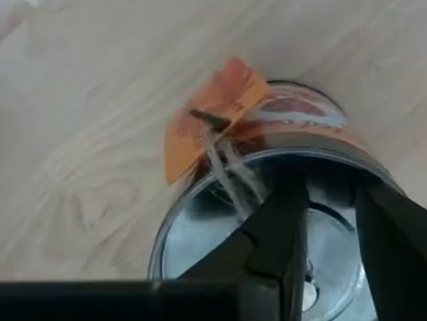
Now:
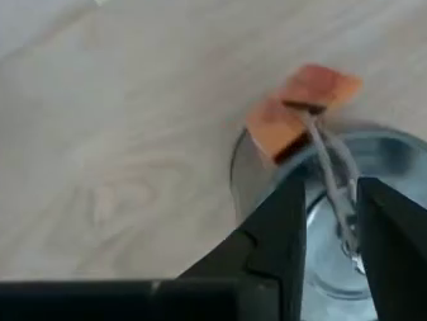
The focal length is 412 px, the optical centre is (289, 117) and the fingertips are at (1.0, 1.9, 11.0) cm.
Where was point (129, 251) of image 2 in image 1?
[126, 251]
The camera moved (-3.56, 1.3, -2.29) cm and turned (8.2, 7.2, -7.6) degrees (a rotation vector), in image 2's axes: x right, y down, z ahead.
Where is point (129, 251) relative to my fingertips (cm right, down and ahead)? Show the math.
Same point in image 1: (126, 251)
Lens distortion: small
Corrected for the turn = (126, 251) rotated by (-8.2, -7.2, 7.6) degrees = (28, 301)
Parallax in x = 28 − 129 = -101 px
Pixels from centre = 28 − 289 = -261 px
Depth = (focal length × move right − pixels from centre × move ahead) / parallax = (412 × (-3.56) − (-261) × (-2.29)) / (-101) = (-1466.72 − 597.69) / (-101) = -2064.41 / (-101) = 20.4 cm
Right of the camera = (x − centre x) × depth / focal length = (129 − 289) × 20.4 / 412 = -7.9 cm
Down from the camera = (y − centre y) × depth / focal length = (251 − 117) × 20.4 / 412 = 6.6 cm
Offset = (right, down, depth) − fingertips = (-7.9, 6.6, 20.4) − (1.0, 1.9, 11.0) = (-8.9, 4.7, 9.4) cm
Would closing now pinch that exact spot? no
